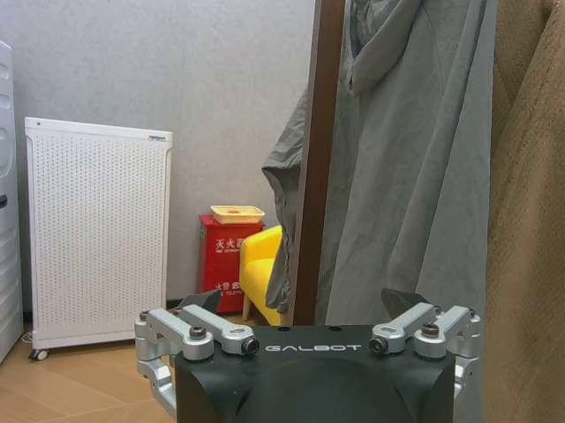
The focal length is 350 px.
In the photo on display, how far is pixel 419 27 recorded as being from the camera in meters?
0.407

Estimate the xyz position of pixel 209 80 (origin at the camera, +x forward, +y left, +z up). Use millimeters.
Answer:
(1883, 405, 741)

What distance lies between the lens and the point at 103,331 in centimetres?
154.7

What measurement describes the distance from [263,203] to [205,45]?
0.923 m

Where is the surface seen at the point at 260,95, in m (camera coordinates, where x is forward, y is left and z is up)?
(2.020, 0.135, 0.705)

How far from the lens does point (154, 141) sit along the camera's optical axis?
148.8cm

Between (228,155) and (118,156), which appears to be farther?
(228,155)

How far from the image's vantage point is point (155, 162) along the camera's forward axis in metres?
1.507

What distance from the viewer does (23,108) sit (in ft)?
5.120

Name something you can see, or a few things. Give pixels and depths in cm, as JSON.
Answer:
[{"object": "rack post", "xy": [316, 159], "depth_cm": 54.3}]

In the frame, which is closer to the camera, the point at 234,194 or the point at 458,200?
the point at 458,200

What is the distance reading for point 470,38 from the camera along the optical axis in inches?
12.72

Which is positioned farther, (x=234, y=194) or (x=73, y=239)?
(x=234, y=194)

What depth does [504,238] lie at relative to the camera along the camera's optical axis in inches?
13.33

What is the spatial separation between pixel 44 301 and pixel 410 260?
5.102 ft

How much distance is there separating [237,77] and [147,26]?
50.7 centimetres

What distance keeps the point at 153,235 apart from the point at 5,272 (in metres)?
0.556

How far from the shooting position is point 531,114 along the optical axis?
34.4cm
